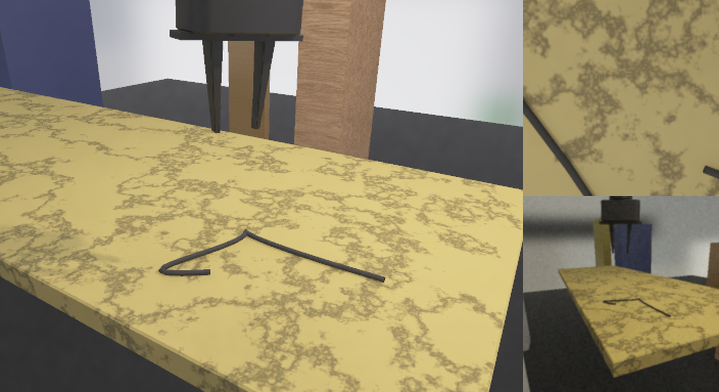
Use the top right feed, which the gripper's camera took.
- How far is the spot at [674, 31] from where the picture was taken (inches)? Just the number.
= 11.0
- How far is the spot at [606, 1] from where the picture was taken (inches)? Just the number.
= 11.1
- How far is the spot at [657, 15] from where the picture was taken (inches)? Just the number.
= 11.0
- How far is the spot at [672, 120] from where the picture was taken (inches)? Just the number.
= 11.6
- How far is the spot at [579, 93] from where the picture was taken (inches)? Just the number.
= 11.8
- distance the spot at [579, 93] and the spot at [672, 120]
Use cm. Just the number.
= 6.8
